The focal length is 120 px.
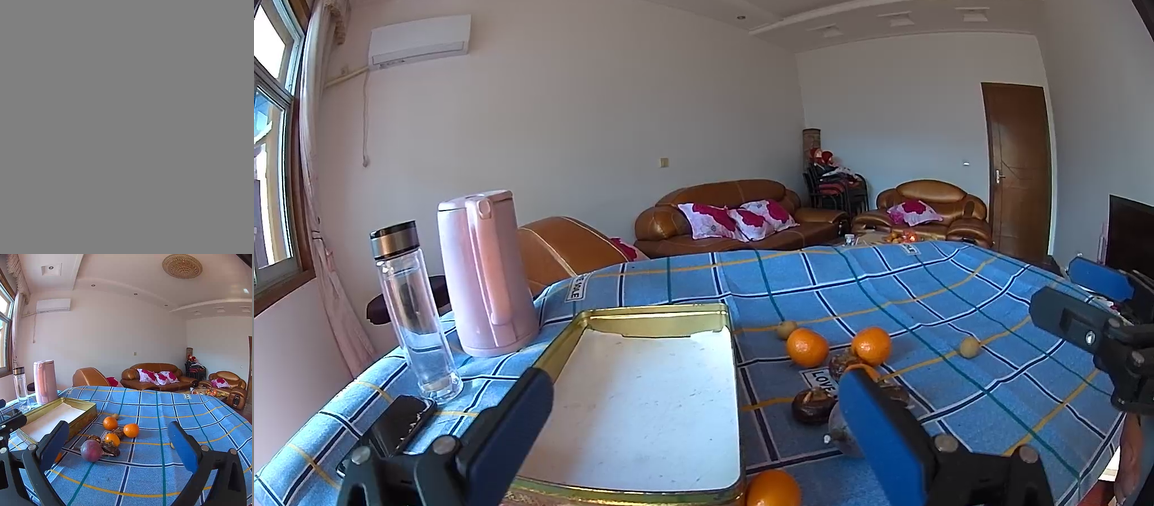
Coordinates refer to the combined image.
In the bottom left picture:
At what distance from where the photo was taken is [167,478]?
166 millimetres

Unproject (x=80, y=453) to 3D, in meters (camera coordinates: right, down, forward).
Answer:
(-0.110, 0.179, 0.235)

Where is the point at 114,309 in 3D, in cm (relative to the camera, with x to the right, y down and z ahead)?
(-26.2, -184.5, 269.0)

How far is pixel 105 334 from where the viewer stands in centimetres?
271.0

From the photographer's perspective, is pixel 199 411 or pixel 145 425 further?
pixel 199 411

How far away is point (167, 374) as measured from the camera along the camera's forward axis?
3.01m

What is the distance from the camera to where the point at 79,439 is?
289mm

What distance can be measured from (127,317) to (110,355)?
115.9 centimetres

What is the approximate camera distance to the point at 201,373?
3440 millimetres

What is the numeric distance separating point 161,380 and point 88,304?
2.52 metres

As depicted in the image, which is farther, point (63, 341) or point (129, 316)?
point (129, 316)

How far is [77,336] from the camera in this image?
2.40 metres

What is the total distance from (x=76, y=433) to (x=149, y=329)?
3.50 metres

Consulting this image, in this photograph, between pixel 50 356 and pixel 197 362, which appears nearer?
pixel 50 356

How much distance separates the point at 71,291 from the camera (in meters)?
2.05

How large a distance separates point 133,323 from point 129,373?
1.40 meters

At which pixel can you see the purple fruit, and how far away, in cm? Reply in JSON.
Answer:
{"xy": [90, 450], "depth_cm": 20.7}

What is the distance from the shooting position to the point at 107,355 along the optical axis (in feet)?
9.27
